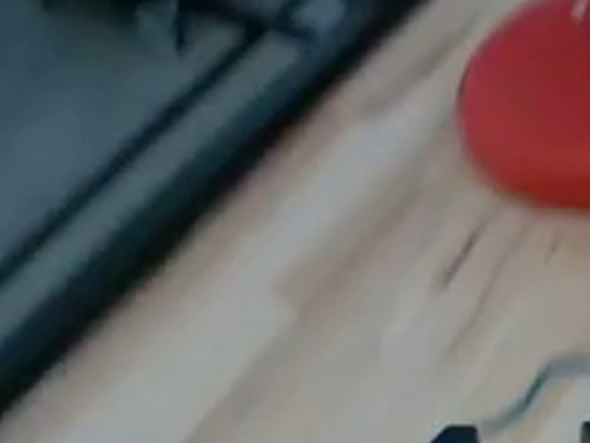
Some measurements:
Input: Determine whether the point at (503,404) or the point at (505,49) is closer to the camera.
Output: point at (503,404)
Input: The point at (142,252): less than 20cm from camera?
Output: No
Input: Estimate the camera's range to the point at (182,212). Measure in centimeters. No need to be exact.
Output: 47
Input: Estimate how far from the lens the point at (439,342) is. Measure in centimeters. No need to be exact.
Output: 36
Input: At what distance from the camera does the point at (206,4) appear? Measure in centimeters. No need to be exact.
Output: 248
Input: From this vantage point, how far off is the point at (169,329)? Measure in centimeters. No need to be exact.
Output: 43
